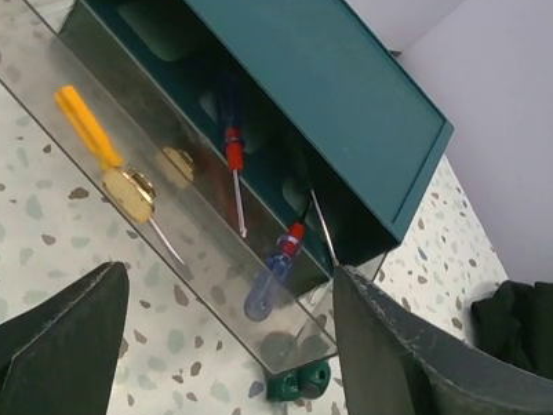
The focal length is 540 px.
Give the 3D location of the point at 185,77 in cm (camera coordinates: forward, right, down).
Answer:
(47.0, -8.1, -11.5)

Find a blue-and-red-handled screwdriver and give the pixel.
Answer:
(272, 268)

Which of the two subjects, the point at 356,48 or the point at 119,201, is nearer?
the point at 119,201

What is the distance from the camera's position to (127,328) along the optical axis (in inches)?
16.67

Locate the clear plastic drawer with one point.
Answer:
(15,29)

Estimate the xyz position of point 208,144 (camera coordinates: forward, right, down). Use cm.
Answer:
(45.5, -5.8, -5.4)

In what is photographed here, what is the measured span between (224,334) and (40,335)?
0.399 metres

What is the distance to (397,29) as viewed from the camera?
3.199 ft

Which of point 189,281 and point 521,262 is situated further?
point 521,262

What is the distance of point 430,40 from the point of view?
3.337ft

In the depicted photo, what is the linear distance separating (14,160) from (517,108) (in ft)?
2.594

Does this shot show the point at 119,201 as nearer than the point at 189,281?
Yes

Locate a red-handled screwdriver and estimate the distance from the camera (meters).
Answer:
(235, 150), 0.441 meters

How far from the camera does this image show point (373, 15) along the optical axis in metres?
0.905

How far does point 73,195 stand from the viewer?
0.447m

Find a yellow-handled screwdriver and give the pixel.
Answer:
(88,126)

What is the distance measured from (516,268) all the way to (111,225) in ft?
2.340

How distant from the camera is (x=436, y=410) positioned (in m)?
0.070

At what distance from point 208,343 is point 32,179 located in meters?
0.201

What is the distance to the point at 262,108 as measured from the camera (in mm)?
503

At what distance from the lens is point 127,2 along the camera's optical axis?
46.5 centimetres
